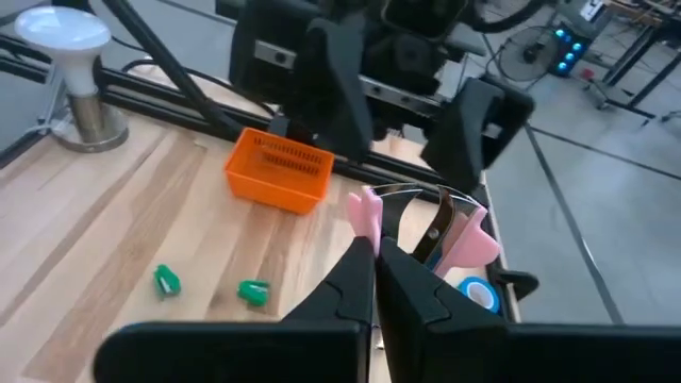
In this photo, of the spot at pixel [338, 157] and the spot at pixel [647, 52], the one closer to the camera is the spot at pixel [338, 157].
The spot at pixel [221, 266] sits 45.2 centimetres from the camera.
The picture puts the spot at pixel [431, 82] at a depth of 21.2 centimetres.
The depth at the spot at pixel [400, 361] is 7.4 centimetres.
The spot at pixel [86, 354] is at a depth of 34.6 centimetres.
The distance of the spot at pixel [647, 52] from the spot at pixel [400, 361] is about 577.9 centimetres.
